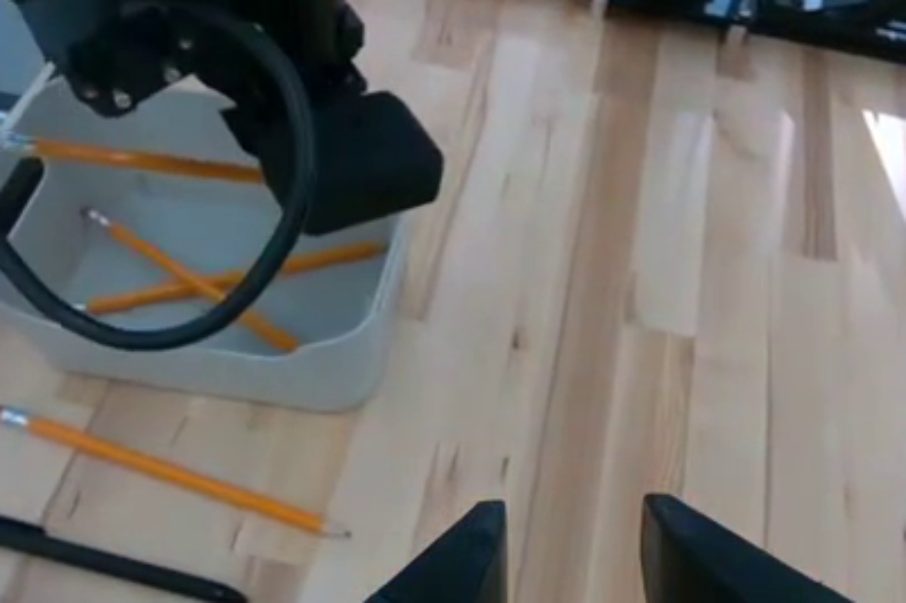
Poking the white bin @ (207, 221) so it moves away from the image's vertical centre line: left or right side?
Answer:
right
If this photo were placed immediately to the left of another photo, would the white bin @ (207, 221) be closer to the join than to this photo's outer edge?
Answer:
no
